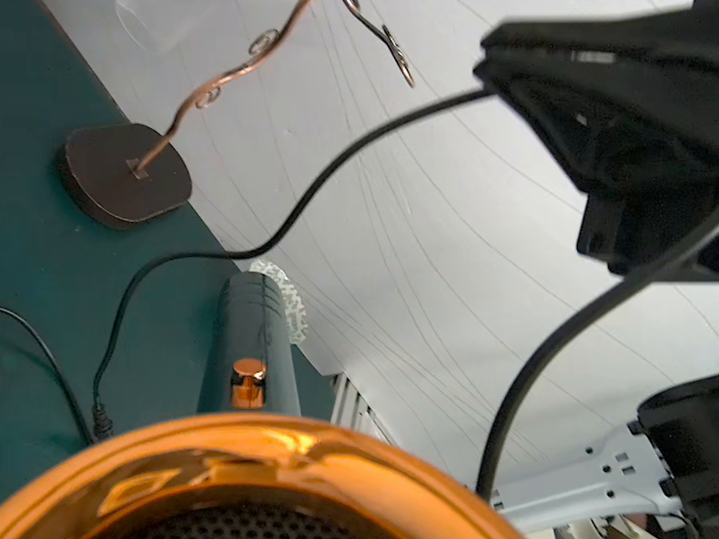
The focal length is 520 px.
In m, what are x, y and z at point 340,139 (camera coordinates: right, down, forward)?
(-0.032, -0.163, 0.718)

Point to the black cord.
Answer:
(310,193)

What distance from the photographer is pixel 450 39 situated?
2.183ft

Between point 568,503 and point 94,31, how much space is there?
0.768m

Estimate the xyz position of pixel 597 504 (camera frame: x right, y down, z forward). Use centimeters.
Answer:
(19.7, 19.1, 49.5)

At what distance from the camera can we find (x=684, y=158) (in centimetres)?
19.8

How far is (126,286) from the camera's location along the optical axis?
513 mm

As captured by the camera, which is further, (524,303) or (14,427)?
(524,303)

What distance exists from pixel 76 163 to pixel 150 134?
0.541ft

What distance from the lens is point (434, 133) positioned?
705 millimetres

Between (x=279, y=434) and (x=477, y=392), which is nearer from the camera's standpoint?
(x=279, y=434)

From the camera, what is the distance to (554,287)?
2.508 ft

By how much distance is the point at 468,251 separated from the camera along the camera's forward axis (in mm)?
758

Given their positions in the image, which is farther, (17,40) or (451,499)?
(17,40)

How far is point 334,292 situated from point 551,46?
0.627 meters

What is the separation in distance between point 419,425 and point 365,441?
0.831m

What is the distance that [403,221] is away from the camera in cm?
75.1

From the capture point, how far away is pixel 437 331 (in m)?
0.808
